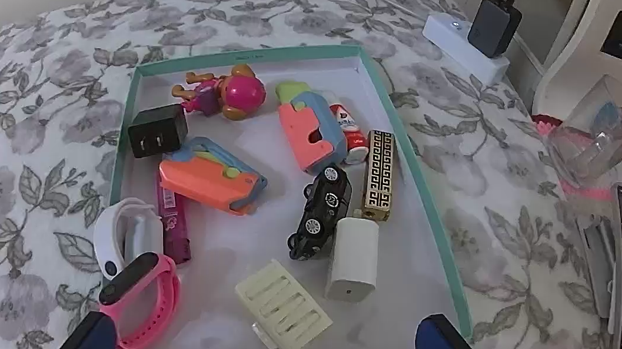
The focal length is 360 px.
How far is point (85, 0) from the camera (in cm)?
49.6
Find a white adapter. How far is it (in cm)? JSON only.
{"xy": [354, 258], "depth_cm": 20.6}
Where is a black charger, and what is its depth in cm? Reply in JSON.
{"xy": [485, 29], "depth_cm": 31.7}
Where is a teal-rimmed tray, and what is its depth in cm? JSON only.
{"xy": [426, 206], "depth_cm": 24.6}
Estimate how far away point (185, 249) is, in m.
0.248
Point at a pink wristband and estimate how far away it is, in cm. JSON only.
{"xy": [148, 305], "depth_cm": 23.5}
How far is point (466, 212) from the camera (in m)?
0.268
